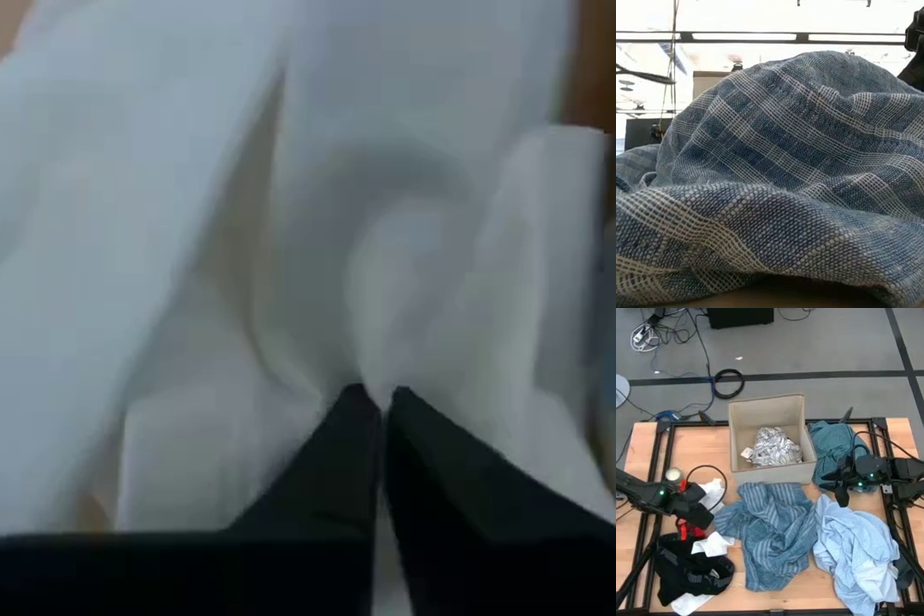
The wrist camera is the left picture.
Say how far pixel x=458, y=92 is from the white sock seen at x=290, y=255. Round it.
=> About 5 cm
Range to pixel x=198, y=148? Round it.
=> About 12 cm
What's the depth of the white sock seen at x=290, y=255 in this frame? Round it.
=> About 12 cm
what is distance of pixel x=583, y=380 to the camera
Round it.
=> About 12 cm
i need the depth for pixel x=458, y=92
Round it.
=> About 12 cm
